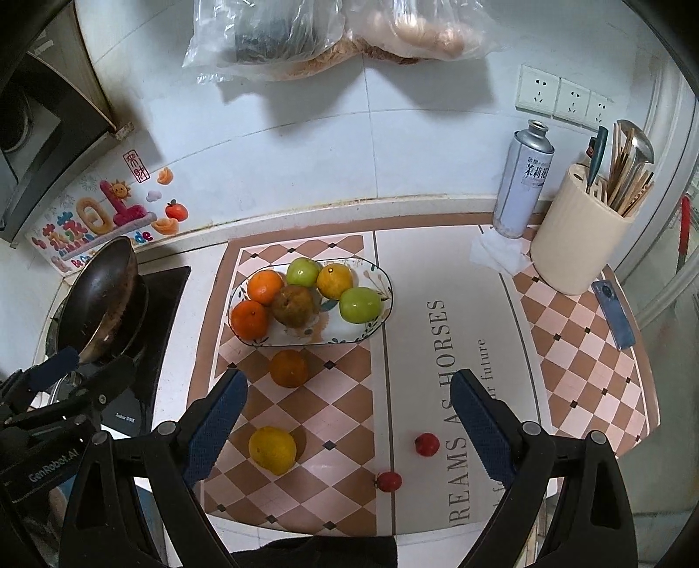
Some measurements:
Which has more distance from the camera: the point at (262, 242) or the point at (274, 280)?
point at (262, 242)
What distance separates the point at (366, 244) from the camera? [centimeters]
50.9
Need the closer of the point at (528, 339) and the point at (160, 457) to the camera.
point at (160, 457)
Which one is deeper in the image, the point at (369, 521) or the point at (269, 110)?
point at (269, 110)
